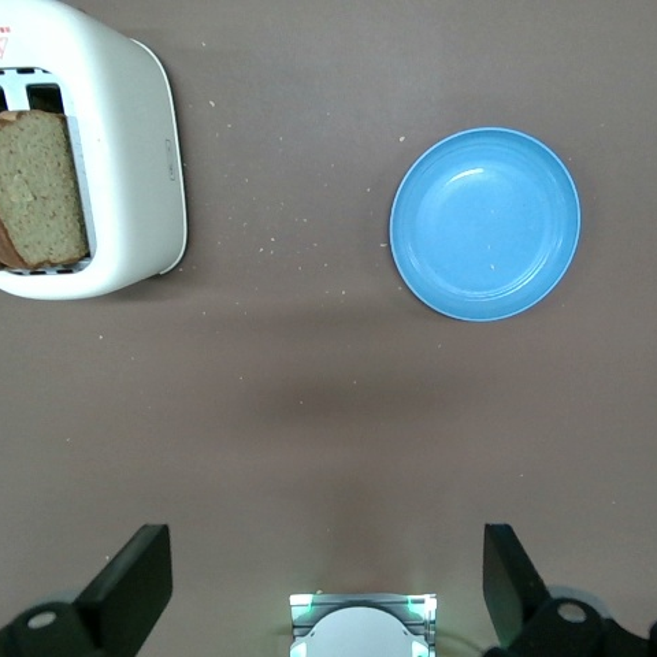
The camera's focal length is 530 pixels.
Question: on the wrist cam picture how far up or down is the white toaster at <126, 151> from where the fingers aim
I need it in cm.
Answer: 18.5 cm up in the wrist view.

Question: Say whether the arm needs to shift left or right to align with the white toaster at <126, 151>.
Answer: The answer is left.

